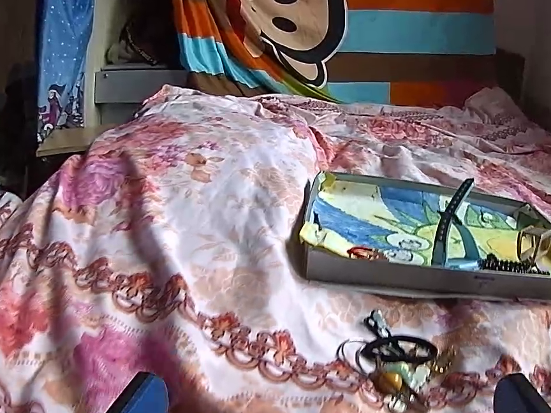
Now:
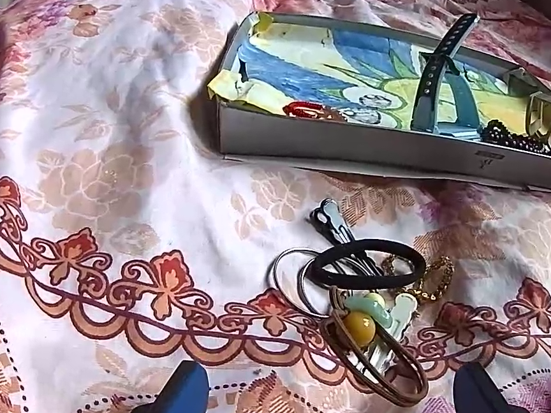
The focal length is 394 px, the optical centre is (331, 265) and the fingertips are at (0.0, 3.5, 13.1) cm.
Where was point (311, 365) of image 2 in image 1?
[363, 397]
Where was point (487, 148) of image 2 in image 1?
[482, 274]
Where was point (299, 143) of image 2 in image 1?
[357, 274]
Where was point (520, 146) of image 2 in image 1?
[509, 270]
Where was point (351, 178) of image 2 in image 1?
[391, 298]
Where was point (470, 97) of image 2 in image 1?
[472, 239]
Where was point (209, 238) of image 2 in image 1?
[305, 328]
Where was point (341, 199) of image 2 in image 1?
[384, 311]
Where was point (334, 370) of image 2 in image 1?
[376, 402]
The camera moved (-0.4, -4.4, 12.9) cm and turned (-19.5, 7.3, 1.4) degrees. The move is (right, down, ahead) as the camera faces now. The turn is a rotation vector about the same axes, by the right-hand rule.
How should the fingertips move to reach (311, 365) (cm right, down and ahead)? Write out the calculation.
Same point in image 1: (363, 397)
Lens distortion: small
With the camera's turn undone = (363, 397) rotated by (19.5, -7.3, -1.4) degrees = (313, 258)
Disparity in y = 258 - 365 = -107 px
Pixels from centre = 258 - 265 = -7 px
Depth = (focal length · move down - pixels from centre · move ahead) / disparity = (394 · (-4.4) - (-7) · 12.9) / (-107) = (-1733.6 - (-90.3)) / (-107) = -1643.3 / (-107) = 15.4 cm
Right of the camera = (x - centre x) · depth / focal length = (311 - 331) · 15.4 / 394 = -0.8 cm
Down from the camera = (y - centre y) · depth / focal length = (365 - 265) · 15.4 / 394 = 3.9 cm
From the fingertips = (right, down, depth) - fingertips = (-0.8, 3.9, 15.4) - (0.0, 3.5, 13.1) = (-0.8, 0.4, 2.3) cm
Between the fingers? no
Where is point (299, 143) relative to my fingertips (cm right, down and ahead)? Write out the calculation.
Same point in image 1: (357, 274)
Lens distortion: small
With the camera's turn undone = (357, 274) rotated by (19.5, -7.3, -1.4) degrees = (305, 135)
Disparity in y = 135 - 143 = -8 px, too small to triangulate
Estimated depth ≈ 23.8 cm
Right of the camera ≈ -2.0 cm
Down from the camera ≈ -7.7 cm
From the fingertips = (right, down, depth) - fingertips = (-2.0, -7.7, 23.8) - (0.0, 3.5, 13.1) = (-2.0, -11.2, 10.7) cm
Between the fingers? no
